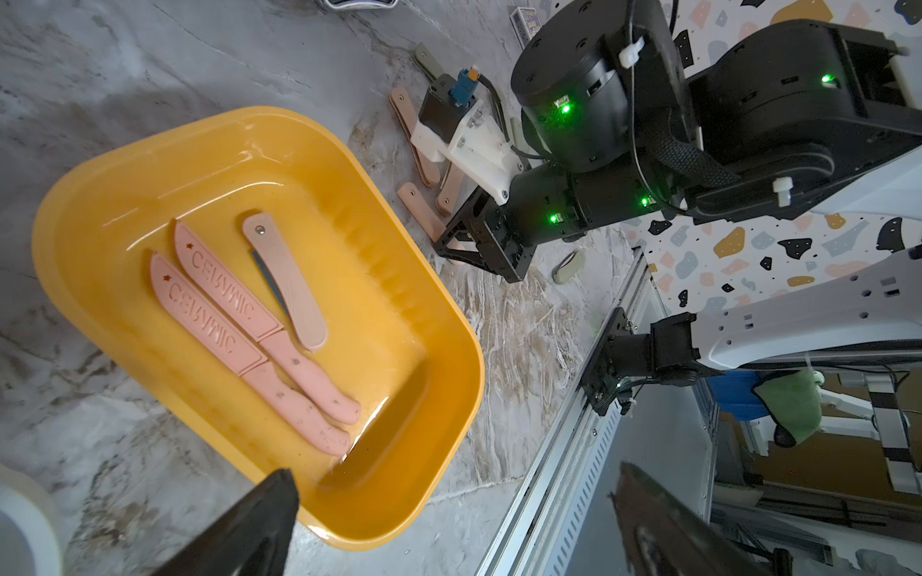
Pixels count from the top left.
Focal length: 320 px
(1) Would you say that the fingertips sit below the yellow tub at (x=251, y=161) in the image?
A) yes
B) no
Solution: A
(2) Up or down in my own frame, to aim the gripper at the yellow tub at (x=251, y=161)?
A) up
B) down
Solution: A
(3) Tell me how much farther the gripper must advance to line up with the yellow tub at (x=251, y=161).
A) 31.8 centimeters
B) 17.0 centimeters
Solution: B
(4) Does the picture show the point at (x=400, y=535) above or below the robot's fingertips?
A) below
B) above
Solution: A
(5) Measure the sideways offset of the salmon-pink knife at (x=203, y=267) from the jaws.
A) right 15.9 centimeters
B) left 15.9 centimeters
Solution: B
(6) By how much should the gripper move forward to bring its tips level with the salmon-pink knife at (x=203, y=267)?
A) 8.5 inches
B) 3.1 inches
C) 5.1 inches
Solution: C
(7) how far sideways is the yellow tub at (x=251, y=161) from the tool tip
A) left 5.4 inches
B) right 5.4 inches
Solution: A
